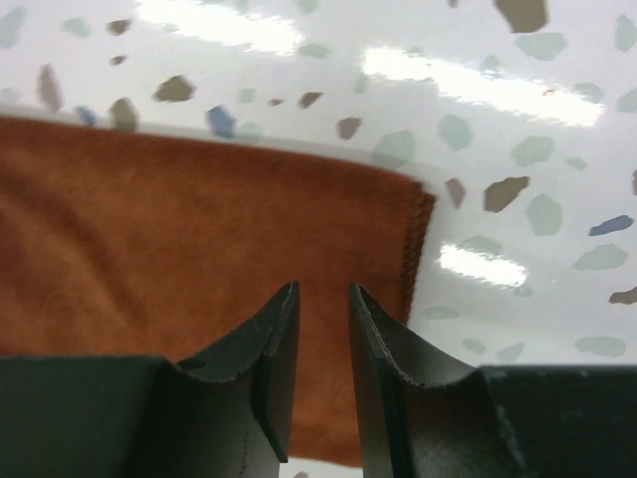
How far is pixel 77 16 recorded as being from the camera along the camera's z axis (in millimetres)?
174

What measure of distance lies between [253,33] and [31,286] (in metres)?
0.18

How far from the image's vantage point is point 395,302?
17.7 centimetres

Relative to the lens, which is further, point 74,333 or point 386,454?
point 74,333

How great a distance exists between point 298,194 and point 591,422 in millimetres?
148

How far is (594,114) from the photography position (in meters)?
0.15

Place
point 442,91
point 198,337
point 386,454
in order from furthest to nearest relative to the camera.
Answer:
point 198,337 > point 442,91 > point 386,454

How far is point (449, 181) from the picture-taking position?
0.17 metres

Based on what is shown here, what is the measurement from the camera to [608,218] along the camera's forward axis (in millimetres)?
161

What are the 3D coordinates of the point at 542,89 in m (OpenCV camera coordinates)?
(0.084, -0.061, 0.151)

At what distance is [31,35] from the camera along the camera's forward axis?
0.592 ft

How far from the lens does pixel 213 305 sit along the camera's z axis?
19.5cm

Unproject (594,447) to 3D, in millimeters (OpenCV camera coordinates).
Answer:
(20, 15, 29)

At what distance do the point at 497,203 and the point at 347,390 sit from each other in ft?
0.37

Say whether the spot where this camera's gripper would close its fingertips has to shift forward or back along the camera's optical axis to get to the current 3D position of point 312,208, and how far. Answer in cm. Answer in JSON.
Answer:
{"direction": "forward", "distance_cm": 2.1}

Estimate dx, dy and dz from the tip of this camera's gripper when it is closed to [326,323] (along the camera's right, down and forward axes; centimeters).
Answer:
(0.2, 1.9, 3.7)

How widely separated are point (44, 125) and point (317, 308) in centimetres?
15.5

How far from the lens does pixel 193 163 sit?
0.572ft

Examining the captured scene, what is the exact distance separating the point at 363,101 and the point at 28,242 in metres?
0.18

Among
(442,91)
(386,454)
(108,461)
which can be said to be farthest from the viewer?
(442,91)

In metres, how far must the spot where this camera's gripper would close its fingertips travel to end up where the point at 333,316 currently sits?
0.04

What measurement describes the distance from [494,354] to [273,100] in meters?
0.16

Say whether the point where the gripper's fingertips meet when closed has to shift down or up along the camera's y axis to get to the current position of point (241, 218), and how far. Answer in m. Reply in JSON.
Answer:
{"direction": "up", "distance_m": 0.030}

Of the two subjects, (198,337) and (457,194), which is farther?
(198,337)

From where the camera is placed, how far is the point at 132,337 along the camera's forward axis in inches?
8.28

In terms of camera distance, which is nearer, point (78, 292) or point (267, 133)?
point (267, 133)

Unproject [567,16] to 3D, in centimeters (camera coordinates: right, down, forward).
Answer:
(8.9, -8.4, 14.2)
